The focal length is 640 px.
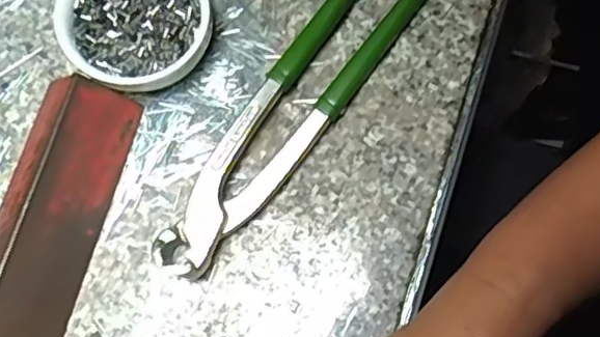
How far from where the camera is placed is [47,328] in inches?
11.85

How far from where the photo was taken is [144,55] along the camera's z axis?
1.091ft

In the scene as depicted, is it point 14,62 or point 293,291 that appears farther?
point 14,62

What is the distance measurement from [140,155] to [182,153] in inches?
0.80

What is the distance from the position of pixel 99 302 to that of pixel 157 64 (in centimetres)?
11.7

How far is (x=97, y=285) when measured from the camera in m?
0.313

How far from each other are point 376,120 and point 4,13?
0.205m

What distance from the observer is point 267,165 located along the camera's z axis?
1.055 ft

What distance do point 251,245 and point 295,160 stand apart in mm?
47

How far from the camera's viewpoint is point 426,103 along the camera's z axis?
32.6 cm

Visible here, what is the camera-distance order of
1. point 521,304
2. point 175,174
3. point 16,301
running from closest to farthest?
point 521,304 < point 16,301 < point 175,174

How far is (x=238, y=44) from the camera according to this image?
34.4cm

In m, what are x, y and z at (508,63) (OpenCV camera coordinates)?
(0.294, -0.148, 0.887)

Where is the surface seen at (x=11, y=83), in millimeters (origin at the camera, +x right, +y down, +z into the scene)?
(-146, -43, 348)

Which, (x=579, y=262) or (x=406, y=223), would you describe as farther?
(x=406, y=223)

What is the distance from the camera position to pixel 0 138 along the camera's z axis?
13.34 inches

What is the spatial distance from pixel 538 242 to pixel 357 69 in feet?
0.422

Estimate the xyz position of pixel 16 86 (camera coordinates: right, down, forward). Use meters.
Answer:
(-0.143, -0.041, 0.347)

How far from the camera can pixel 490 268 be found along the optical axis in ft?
0.814

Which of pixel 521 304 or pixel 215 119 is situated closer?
pixel 521 304

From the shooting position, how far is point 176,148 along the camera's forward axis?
329mm

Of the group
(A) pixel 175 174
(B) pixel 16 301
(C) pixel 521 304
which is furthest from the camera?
(A) pixel 175 174

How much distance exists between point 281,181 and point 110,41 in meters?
0.112
